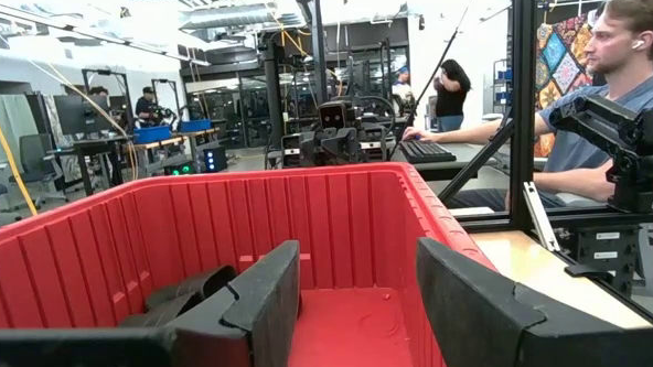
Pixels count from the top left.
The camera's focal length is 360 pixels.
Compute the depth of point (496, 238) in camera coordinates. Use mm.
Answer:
about 749 millimetres
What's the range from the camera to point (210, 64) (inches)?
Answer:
about 232.2 inches
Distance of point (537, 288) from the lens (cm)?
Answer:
about 54.9 centimetres
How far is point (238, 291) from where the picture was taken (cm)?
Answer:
about 7.0 centimetres
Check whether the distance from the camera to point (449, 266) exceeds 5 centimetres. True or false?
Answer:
true
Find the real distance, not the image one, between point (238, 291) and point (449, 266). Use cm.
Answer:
about 4.8 centimetres
